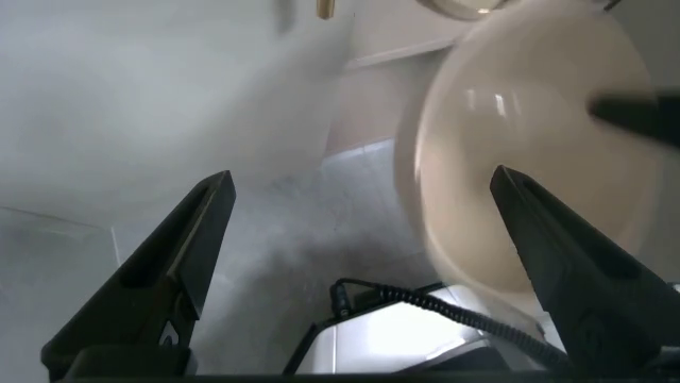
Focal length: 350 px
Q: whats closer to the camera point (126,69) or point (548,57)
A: point (548,57)
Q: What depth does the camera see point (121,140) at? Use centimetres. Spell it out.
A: thirty-three centimetres
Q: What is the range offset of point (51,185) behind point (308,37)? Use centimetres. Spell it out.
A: ten centimetres
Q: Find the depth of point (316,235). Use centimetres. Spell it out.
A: seventy-five centimetres
